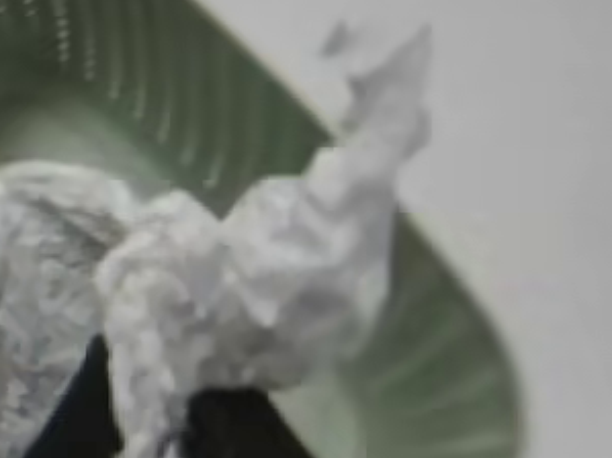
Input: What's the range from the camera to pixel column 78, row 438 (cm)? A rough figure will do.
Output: Looks like 9 cm.
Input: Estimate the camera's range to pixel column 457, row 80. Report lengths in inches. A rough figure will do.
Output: Roughly 15 in from the viewpoint.
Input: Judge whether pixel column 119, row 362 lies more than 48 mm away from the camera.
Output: Yes.
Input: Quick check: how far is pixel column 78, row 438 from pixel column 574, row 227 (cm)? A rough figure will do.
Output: Around 28 cm, point to point.
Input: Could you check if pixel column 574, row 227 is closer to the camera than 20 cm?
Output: No.
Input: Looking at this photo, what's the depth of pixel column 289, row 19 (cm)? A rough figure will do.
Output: Its depth is about 38 cm.
